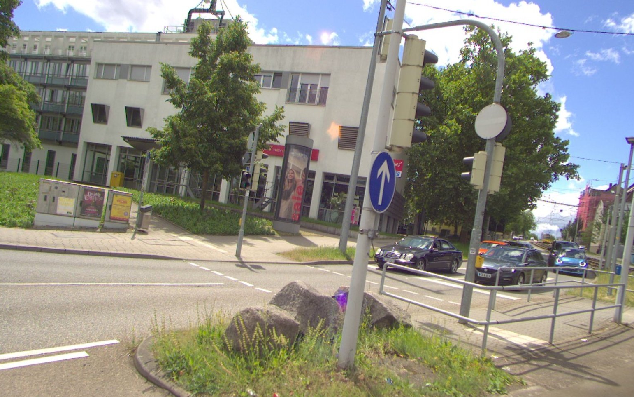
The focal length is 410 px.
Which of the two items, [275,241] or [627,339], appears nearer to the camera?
[627,339]

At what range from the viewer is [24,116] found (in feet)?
99.7

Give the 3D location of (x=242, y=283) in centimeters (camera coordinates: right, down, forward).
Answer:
(-164, 179, 882)

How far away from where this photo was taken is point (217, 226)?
18238 mm

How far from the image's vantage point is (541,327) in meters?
7.42

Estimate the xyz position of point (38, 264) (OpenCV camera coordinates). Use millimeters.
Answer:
(-5708, 1311, 8342)

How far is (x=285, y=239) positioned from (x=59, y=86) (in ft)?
140

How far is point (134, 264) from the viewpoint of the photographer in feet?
31.8

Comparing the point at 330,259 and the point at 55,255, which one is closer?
the point at 55,255

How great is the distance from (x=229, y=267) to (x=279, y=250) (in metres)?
4.69

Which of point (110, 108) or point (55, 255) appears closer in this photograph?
point (55, 255)

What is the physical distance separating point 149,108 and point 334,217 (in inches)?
719

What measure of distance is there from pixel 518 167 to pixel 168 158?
78.0 ft

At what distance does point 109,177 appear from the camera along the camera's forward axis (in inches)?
1382

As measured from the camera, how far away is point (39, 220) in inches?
535

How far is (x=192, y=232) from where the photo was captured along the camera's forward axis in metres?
16.5

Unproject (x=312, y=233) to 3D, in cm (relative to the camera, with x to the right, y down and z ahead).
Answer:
(-25, 182, 2178)

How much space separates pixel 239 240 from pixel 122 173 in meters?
22.0

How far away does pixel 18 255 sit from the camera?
30.4 feet

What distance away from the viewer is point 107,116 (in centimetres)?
3553

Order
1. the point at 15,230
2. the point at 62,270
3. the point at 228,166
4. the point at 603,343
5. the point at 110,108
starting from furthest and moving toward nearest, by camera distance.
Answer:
the point at 110,108 > the point at 228,166 > the point at 15,230 > the point at 62,270 > the point at 603,343

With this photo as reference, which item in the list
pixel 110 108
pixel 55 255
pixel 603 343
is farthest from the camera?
pixel 110 108

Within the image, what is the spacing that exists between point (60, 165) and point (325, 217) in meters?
34.0
